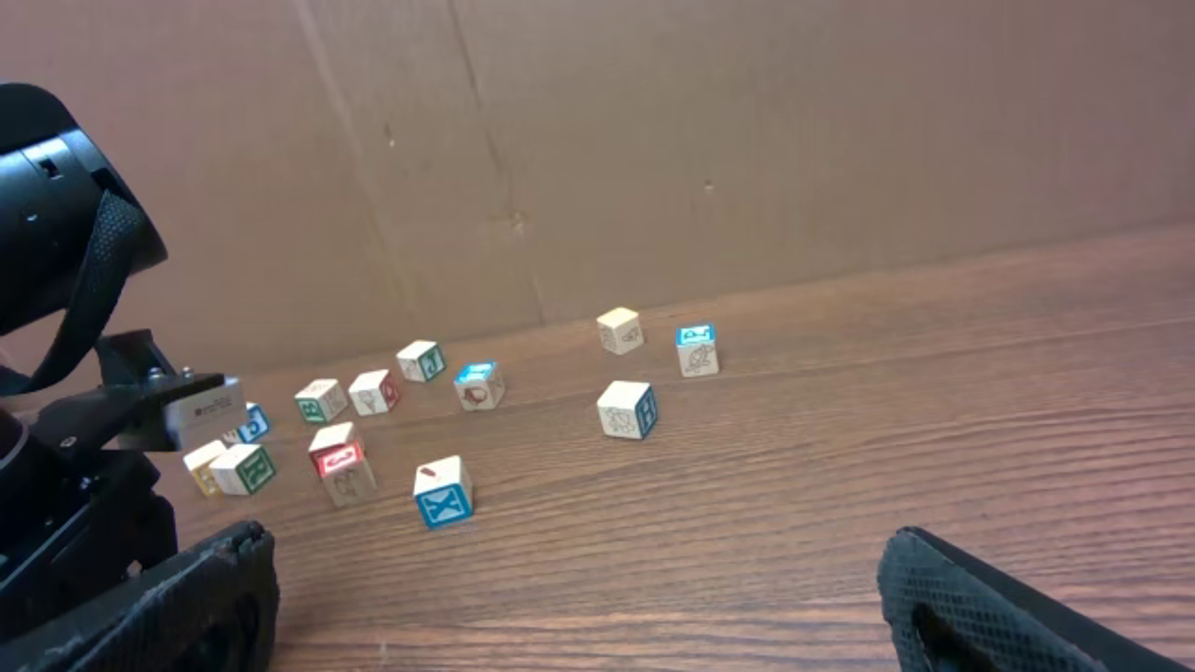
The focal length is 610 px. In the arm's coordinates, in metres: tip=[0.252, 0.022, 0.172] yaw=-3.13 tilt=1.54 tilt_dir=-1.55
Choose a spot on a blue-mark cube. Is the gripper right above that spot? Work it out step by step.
Blue-mark cube: at (441, 493)
Spot straight below the gripper: below the picture
Error right in the picture ≈ -0.139 m
Error up in the picture ≈ 0.234 m
Picture right, in the arm's axes = (cos(yaw), sin(yaw)) = (cos(-3.13), sin(-3.13)) = (-1.000, -0.012)
Picture up, in the arm's axes = (-sin(yaw), cos(yaw)) = (0.012, -1.000)
Move = error right × picture right + error up × picture up = -0.139 × (-1.000, -0.012) + 0.234 × (0.012, -1.000) = (0.142, -0.232) m
New position = tip + move = (0.252, 0.022) + (0.142, -0.232) = (0.394, -0.210) m
Distance to move = √(0.142² + (-0.232)²) = 0.272 m
Lined up (within 0.02 m)? 0.272 ≥ 0.02, so no
